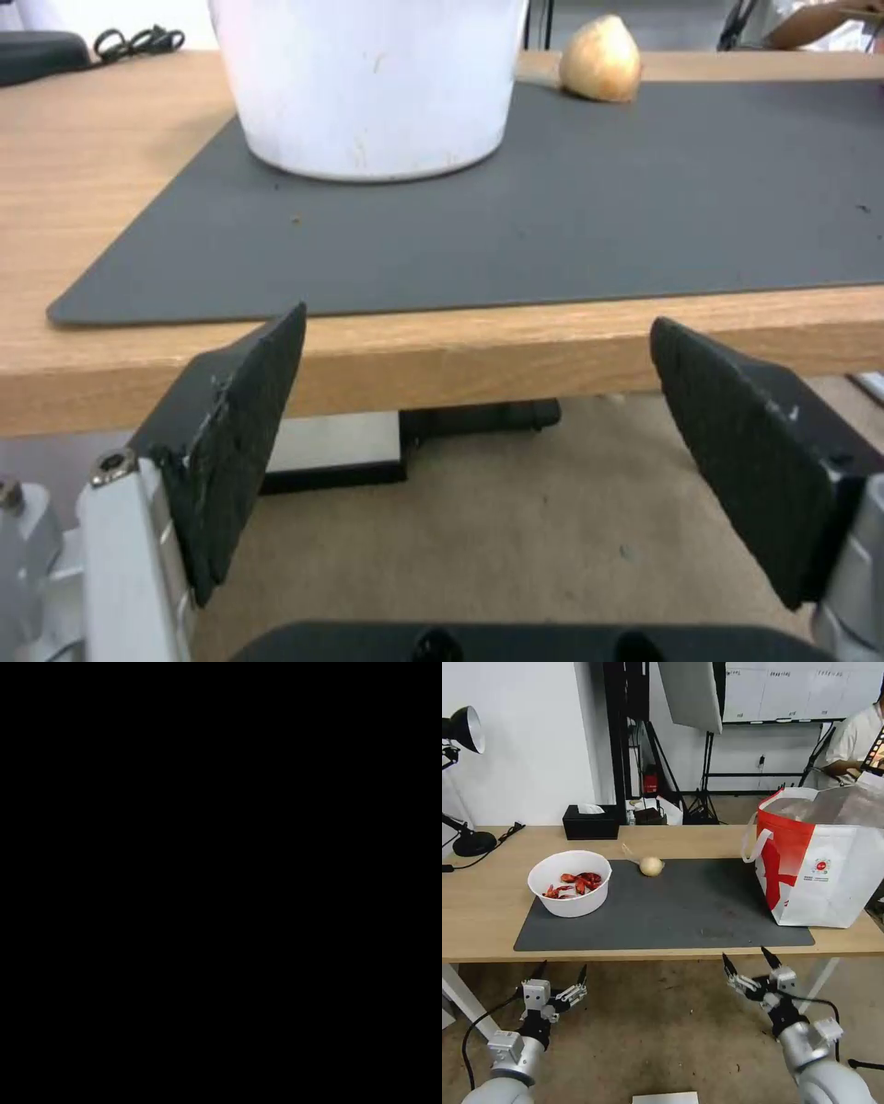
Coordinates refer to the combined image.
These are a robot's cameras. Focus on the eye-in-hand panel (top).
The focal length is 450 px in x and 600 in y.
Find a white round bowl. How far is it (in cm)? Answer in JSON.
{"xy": [369, 82], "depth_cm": 25.8}
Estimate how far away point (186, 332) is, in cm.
17.9
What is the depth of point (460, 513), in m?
1.085
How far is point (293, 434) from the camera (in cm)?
110.1
